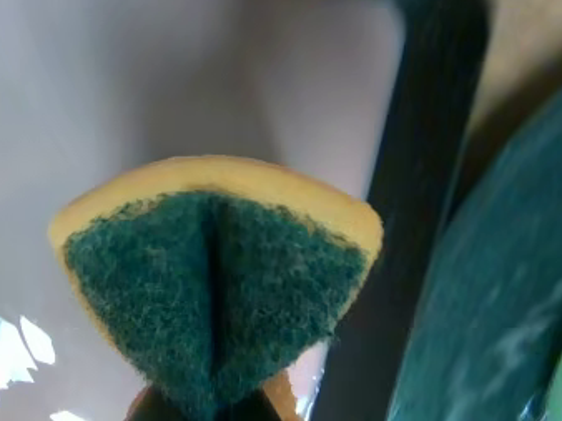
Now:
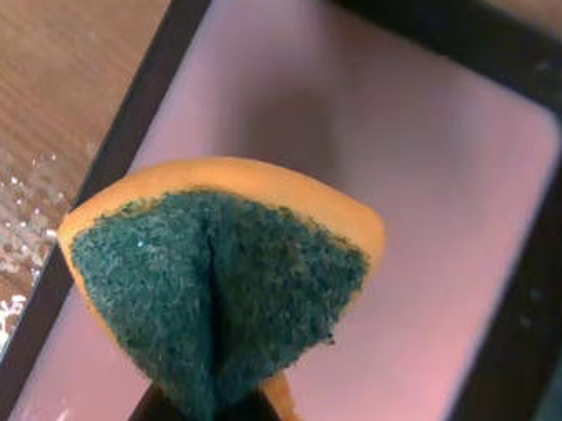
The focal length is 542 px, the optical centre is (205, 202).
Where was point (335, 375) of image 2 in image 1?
hidden
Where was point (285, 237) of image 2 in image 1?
moved
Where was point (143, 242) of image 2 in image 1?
moved
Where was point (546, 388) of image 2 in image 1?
[408, 342]
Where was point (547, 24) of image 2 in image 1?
out of view
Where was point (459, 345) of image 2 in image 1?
hidden
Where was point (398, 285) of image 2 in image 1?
hidden
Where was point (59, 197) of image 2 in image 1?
out of view
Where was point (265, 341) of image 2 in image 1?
on the gripper
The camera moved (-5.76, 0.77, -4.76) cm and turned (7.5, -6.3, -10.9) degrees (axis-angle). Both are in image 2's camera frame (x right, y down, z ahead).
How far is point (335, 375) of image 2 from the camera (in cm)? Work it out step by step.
Match in image 1: hidden, so can't triangulate
Depth ≈ 23.0 cm
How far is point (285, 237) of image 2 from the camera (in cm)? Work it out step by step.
Match in image 1: it moved, so can't triangulate
Depth ≈ 7.8 cm
